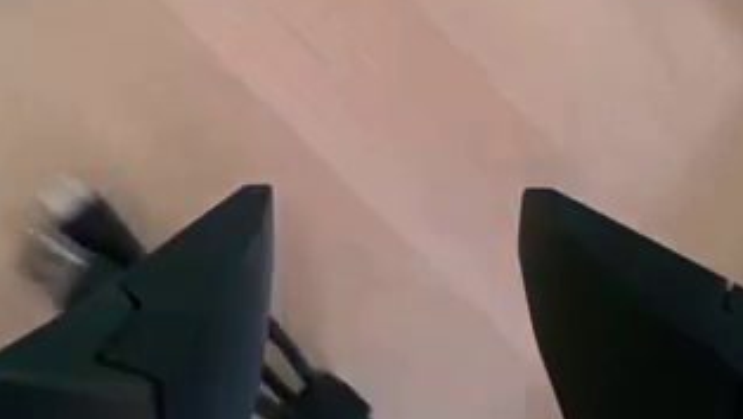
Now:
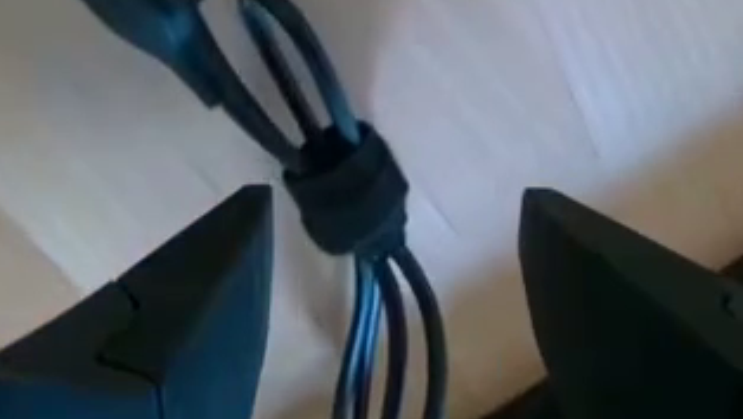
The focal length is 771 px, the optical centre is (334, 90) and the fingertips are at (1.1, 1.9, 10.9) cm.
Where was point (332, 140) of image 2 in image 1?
[305, 394]
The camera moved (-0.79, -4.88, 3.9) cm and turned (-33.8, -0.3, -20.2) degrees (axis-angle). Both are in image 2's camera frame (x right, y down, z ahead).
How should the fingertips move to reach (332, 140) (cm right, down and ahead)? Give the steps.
In image 1: (305, 394)
Lens distortion: small
With the camera's turn undone = (305, 394) rotated by (33.8, 0.3, 20.2) degrees = (291, -95)
Shift in y = -95 - 140 = -235 px
Pixels from centre = -95 - 90 = -185 px
Depth = (focal length · move down - pixels from centre · move ahead) / shift = (771 · (-4.88) - (-185) · 3.9) / (-235) = (-3762.48 - (-721.5)) / (-235) = -3040.98 / (-235) = 12.9 cm
Right of the camera = (x - centre x) · depth / focal length = (332 - 334) · 12.9 / 771 = 0.0 cm
Down from the camera = (y - centre y) · depth / focal length = (140 - 90) · 12.9 / 771 = 0.8 cm
From the fingertips = (right, down, depth) - fingertips = (0.0, 0.8, 12.9) - (1.1, 1.9, 10.9) = (-1.1, -1.1, 2.0) cm
If I closed now, would that point be between the fingertips? no
